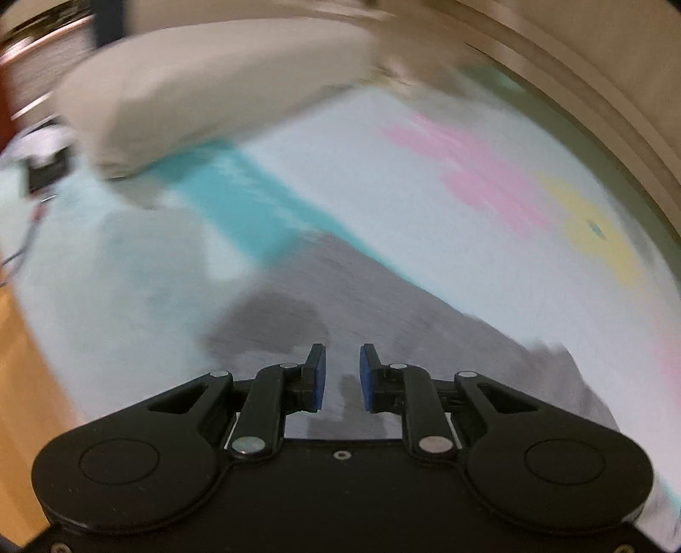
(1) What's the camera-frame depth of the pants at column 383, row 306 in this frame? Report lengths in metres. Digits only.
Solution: 0.279
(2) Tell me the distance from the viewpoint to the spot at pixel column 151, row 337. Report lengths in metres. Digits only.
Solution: 0.210
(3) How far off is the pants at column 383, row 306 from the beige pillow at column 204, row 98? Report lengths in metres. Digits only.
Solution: 0.280
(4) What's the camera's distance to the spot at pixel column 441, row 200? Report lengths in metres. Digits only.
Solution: 0.377
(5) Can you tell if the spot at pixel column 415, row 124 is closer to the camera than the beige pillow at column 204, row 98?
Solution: no
